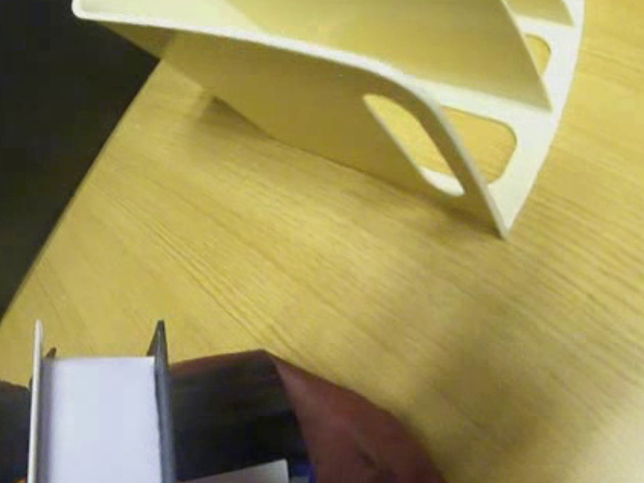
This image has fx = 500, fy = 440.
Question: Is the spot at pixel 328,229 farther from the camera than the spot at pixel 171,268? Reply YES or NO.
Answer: NO

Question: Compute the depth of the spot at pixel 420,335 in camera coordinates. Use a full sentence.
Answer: Along the camera's viewing axis, the spot at pixel 420,335 is 259 millimetres out.

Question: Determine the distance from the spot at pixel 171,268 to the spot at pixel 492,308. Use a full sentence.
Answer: The estimated distance from the spot at pixel 492,308 to the spot at pixel 171,268 is 256 millimetres.

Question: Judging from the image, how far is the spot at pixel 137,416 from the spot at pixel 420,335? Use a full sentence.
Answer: The spot at pixel 420,335 lies at a distance from the spot at pixel 137,416 of about 177 millimetres.

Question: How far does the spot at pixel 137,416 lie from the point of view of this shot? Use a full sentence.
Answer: In camera coordinates, the spot at pixel 137,416 has a depth of 114 millimetres.

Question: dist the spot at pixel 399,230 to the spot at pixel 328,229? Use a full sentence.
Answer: The estimated distance from the spot at pixel 328,229 to the spot at pixel 399,230 is 51 millimetres.

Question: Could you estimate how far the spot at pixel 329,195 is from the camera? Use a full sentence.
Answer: In this image, the depth of the spot at pixel 329,195 is roughly 325 millimetres.

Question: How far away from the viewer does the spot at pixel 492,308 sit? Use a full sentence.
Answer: In this image, the depth of the spot at pixel 492,308 is roughly 243 millimetres.

